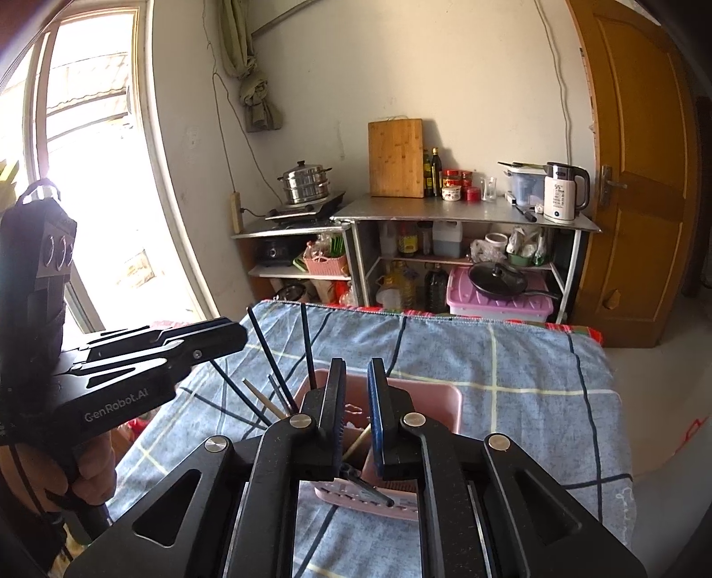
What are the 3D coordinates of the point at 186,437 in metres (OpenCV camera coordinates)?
(-0.275, 0.227, 0.345)

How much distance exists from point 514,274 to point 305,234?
1.111 metres

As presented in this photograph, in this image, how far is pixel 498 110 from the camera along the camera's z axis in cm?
100.8

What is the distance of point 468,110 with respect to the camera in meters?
1.074

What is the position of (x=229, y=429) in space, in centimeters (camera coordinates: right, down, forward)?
(-19.4, 20.2, 35.8)

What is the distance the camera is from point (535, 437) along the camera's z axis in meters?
0.266

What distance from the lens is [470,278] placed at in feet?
3.895

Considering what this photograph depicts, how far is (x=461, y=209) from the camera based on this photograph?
3.638 ft

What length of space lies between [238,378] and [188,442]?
15.7 cm

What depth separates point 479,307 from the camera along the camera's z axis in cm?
114.1

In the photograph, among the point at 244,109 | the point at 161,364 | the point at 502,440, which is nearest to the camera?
the point at 502,440

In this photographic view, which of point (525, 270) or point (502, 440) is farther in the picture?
point (525, 270)

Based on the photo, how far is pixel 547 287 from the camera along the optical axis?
1135 millimetres

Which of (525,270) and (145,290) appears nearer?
(525,270)

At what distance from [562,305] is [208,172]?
6.209ft

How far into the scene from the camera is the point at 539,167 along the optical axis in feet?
3.057

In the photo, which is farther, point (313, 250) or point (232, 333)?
point (313, 250)

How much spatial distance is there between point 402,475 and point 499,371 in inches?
15.19

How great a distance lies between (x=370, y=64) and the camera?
1.098 m

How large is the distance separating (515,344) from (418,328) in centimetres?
18.3

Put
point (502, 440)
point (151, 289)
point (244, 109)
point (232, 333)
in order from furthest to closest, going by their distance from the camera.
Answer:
point (151, 289) > point (244, 109) > point (232, 333) > point (502, 440)

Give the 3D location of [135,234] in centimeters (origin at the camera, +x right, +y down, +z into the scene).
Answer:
(-279.0, -81.4, 259.3)

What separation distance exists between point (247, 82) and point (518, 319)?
2.022 metres
